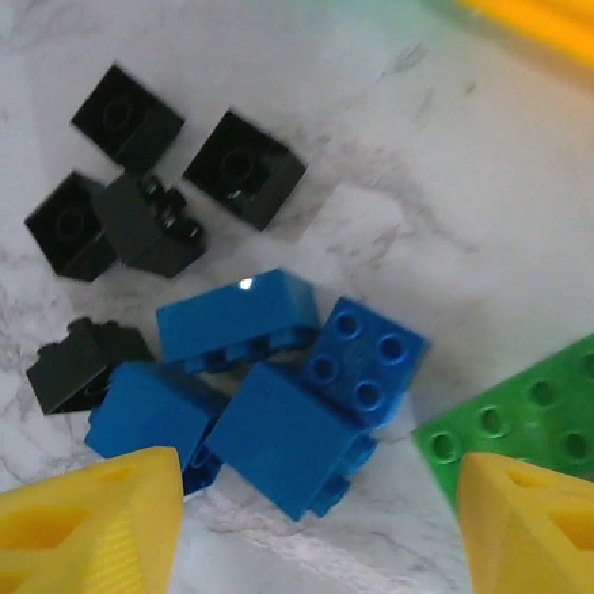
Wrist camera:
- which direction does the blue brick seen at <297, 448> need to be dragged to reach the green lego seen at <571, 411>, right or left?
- Right
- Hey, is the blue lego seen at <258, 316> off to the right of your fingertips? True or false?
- False
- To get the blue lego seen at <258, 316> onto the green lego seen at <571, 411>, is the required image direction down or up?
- Down
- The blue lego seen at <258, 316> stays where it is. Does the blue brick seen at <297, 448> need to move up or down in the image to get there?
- Up
